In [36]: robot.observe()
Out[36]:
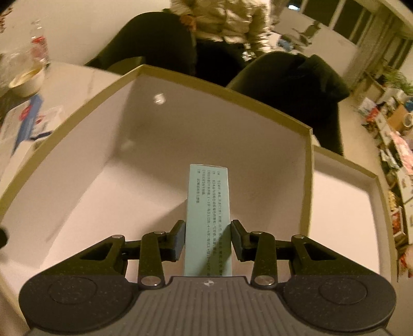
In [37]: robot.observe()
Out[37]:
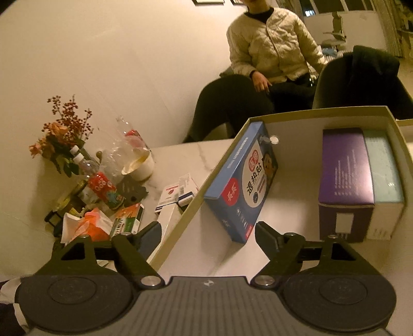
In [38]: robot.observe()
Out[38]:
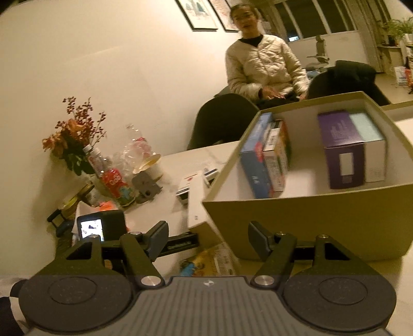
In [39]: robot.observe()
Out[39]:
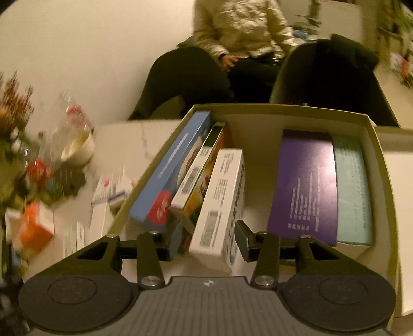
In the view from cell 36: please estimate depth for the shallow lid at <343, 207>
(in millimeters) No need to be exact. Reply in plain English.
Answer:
From where the picture was taken, the shallow lid at <343, 207> is about 302 millimeters away.
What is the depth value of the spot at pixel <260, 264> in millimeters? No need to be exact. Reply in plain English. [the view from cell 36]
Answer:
The estimated depth of the spot at pixel <260, 264> from the camera is 66 millimeters.
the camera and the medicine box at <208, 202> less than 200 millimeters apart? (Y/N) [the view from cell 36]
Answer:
Y
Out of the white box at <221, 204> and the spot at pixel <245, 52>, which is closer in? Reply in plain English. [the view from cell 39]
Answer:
Comparing the white box at <221, 204> with the spot at pixel <245, 52>, the nearer to the camera is the white box at <221, 204>.
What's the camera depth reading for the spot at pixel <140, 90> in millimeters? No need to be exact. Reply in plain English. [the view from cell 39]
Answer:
The estimated depth of the spot at pixel <140, 90> from the camera is 923 millimeters.
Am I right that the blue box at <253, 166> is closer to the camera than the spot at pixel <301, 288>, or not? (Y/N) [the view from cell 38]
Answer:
N
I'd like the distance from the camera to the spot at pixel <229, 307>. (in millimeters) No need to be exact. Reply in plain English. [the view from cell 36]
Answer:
From where the picture was taken, the spot at pixel <229, 307> is about 46 millimeters away.
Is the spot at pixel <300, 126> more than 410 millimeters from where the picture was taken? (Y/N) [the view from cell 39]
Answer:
N
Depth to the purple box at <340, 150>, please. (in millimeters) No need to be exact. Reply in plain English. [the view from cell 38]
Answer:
The estimated depth of the purple box at <340, 150> from the camera is 231 millimeters.
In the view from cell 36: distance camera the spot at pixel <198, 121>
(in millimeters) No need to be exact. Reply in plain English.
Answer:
The camera sees the spot at pixel <198, 121> at a depth of 259 millimeters.
